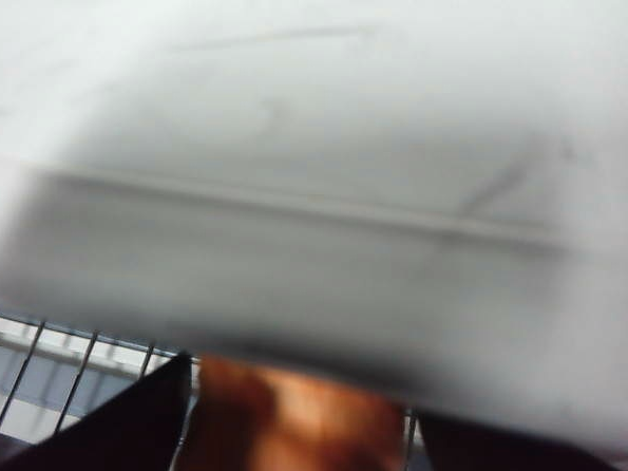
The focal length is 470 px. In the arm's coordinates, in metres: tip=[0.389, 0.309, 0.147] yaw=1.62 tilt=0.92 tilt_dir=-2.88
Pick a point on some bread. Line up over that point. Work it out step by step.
Bread: at (291, 444)
Going straight down, the gripper lands at: (302, 366)
Offset right in the image ~ 0.000 m
Offset up in the image ~ -0.020 m
Image right, in the arm's axes = (cos(yaw), sin(yaw)) = (cos(1.62), sin(1.62)) = (-0.049, 0.999)
Image up, in the arm's axes = (-sin(yaw), cos(yaw)) = (-0.999, -0.049)
Move = offset right * image right + offset up * image up = 0.000 * (-0.049, 0.999) + (-0.020) * (-0.999, -0.049) = (0.020, 0.001) m
Target = tip + move = (0.389, 0.309) + (0.020, 0.001) = (0.409, 0.310) m
Distance to move = sqrt(0.020**2 + 0.001**2) = 0.02002 m
Lined up before moving (within 0.02 m)? 0.02002 >= 0.02, so no
